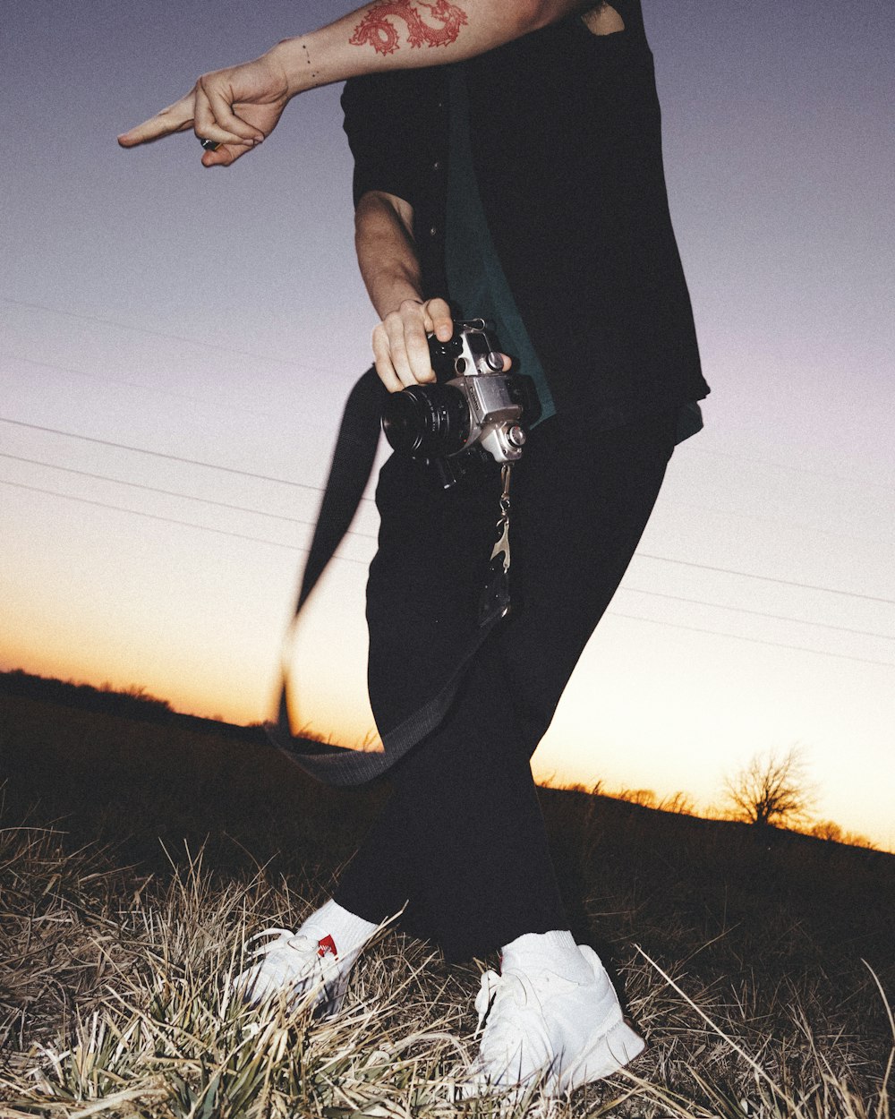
Input: What's the z-distance of the white sneaker at [549, 1030] from the camera?
Output: The white sneaker at [549, 1030] sits about 106.6 centimeters away.
Input: Judging by the image, how wide do you think the film camera at [464, 406] is?
Output: Approximately 16.1 centimeters.
Input: Depth of the film camera at [464, 406] from the viewer?
Output: The camera is 113.4 centimeters from the film camera at [464, 406].
